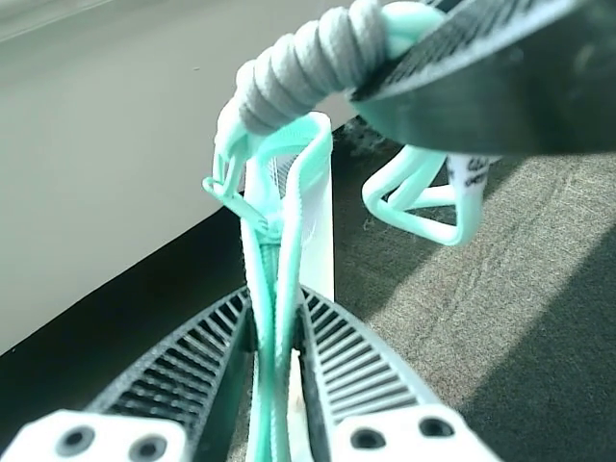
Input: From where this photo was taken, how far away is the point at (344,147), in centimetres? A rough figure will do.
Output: 58 cm.
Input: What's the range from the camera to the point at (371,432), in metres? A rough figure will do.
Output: 0.08 m.
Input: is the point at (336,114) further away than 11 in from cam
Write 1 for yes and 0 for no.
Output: 1
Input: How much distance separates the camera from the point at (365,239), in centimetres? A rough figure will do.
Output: 43 cm.
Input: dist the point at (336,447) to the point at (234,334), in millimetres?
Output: 45 mm.
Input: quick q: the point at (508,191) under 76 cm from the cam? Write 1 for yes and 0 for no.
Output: 1
